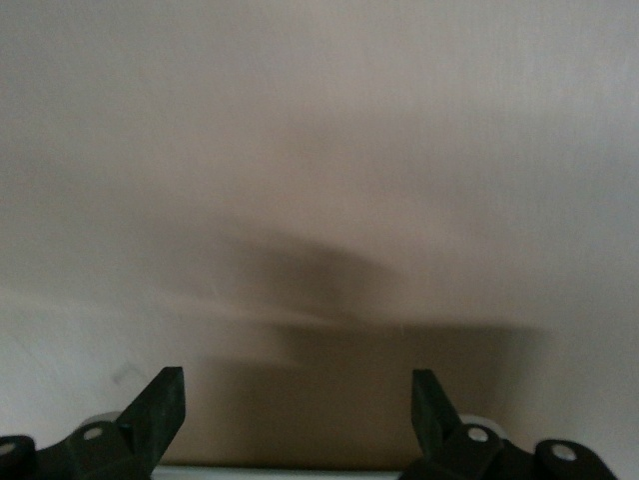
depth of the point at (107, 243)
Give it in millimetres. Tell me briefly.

About 177 mm from the camera.

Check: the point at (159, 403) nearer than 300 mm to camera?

yes

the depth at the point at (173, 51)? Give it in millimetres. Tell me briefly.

Estimated at 138 mm.

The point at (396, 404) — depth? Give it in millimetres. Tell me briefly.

Maybe 220 mm.

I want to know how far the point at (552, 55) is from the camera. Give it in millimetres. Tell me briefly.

That's 134 mm.

